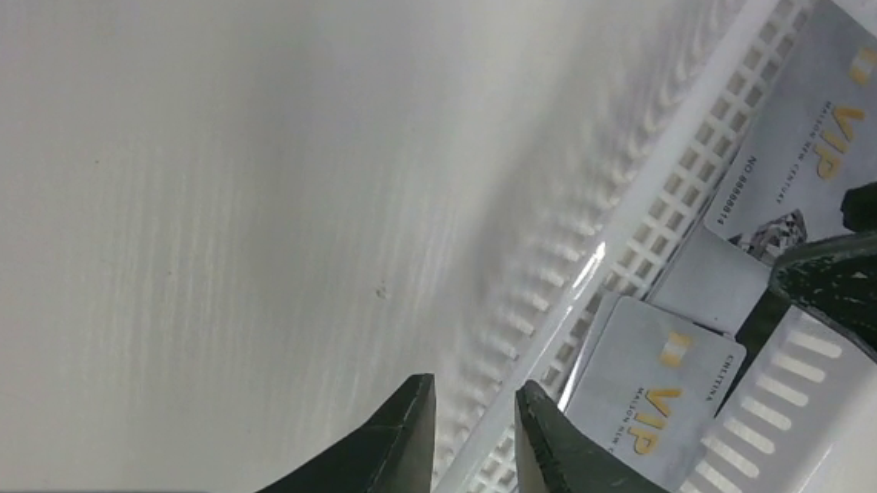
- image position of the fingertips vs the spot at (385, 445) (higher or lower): higher
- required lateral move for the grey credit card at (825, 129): right
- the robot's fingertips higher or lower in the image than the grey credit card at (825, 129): lower
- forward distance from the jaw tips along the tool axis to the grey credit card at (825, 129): 10.0 centimeters
